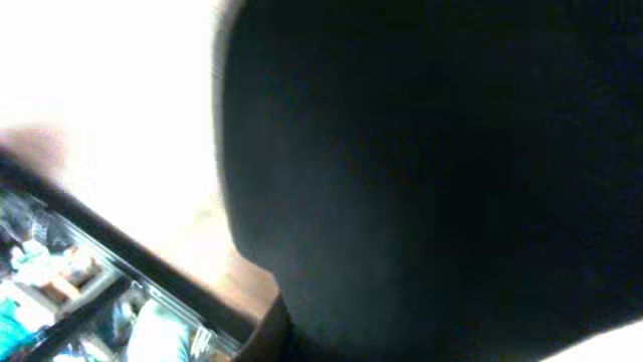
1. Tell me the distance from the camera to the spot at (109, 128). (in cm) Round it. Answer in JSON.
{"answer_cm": 22}
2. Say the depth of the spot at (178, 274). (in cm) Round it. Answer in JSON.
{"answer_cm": 32}
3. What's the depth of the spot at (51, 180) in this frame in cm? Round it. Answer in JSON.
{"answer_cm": 35}
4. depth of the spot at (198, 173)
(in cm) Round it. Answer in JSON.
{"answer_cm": 20}
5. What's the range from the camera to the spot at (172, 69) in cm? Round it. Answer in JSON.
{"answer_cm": 16}
